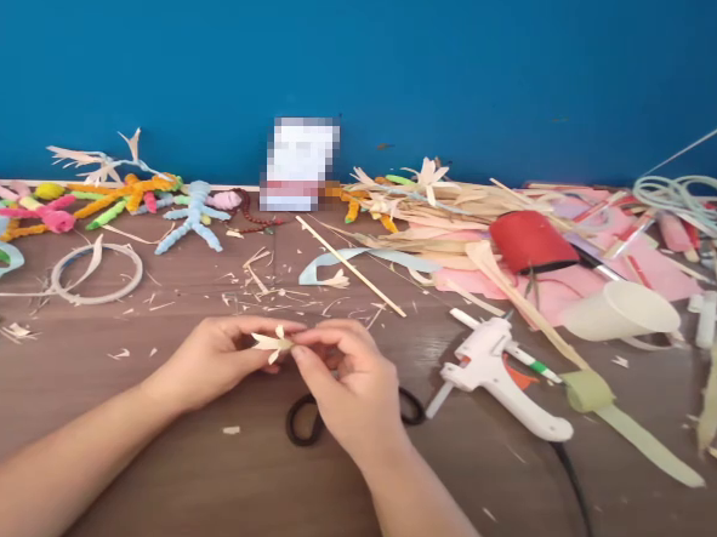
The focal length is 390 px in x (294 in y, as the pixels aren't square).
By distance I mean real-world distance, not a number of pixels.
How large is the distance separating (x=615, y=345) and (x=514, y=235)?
184mm

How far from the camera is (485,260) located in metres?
0.53

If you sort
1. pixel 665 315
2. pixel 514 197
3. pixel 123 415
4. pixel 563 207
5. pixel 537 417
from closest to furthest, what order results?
pixel 123 415, pixel 537 417, pixel 665 315, pixel 514 197, pixel 563 207

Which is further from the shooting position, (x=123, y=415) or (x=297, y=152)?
(x=297, y=152)

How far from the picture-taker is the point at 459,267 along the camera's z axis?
1.715 ft

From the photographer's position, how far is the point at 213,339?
0.973 ft

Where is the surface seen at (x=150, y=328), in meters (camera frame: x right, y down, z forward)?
(-0.194, 0.077, 0.351)

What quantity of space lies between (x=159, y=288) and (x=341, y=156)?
0.987 ft

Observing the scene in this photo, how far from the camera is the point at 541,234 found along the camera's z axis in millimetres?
520

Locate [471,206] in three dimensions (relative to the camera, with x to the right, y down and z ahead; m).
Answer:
(0.145, -0.114, 0.569)

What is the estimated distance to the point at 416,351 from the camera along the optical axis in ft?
1.46

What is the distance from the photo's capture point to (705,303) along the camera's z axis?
0.63 m

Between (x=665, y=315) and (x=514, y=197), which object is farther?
(x=514, y=197)

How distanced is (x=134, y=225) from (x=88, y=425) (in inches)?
10.36

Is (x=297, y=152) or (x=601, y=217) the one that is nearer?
(x=297, y=152)

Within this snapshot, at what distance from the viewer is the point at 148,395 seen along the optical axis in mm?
273

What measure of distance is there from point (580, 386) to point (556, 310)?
0.393 feet

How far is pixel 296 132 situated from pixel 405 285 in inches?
10.56

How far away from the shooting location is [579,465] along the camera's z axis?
445 millimetres

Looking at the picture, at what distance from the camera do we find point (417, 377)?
428 mm

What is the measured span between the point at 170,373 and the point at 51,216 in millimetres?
258

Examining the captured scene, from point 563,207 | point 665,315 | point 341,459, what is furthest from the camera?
point 563,207

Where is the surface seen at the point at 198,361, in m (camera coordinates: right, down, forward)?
(-0.117, 0.091, 0.287)
